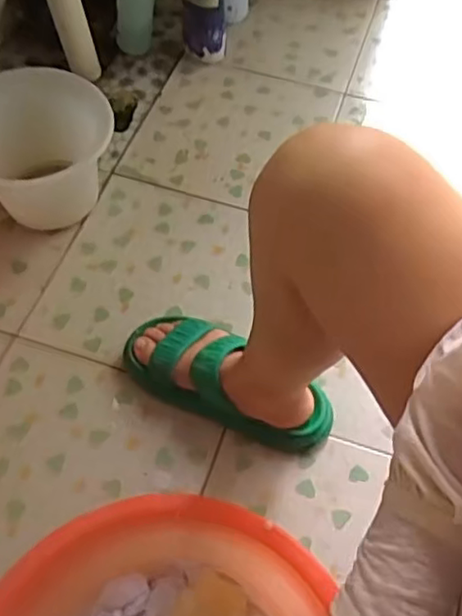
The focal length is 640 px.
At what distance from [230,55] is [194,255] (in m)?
0.427

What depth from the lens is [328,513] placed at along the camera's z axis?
2.390ft

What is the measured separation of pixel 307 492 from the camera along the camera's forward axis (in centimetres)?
73.3

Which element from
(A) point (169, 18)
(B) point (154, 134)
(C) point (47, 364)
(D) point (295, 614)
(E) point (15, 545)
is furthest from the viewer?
(A) point (169, 18)

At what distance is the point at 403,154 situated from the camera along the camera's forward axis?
15.22 inches

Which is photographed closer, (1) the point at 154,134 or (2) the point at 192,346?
(2) the point at 192,346

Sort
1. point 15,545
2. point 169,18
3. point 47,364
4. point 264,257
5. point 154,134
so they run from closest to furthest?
point 264,257 → point 15,545 → point 47,364 → point 154,134 → point 169,18

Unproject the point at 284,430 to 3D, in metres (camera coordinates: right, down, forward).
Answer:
(0.064, 0.143, 0.748)

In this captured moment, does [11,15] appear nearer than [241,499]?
No

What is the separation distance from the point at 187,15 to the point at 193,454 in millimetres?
722

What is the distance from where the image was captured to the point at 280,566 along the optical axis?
2.010 ft

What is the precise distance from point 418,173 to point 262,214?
10.5 centimetres

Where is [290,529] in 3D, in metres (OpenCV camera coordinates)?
(0.068, 0.250, 0.726)

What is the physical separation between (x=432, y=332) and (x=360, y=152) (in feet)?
0.408

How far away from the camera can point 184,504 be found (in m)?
0.615

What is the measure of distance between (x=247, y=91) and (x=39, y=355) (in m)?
0.568

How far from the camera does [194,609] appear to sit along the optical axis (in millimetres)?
629

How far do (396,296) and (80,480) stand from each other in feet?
1.615

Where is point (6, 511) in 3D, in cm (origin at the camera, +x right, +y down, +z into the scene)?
(-25.2, 22.9, 73.7)

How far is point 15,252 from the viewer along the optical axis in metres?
0.913

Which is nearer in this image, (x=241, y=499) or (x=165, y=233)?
(x=241, y=499)

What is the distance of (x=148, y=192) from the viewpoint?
96.4 cm

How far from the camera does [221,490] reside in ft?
2.452
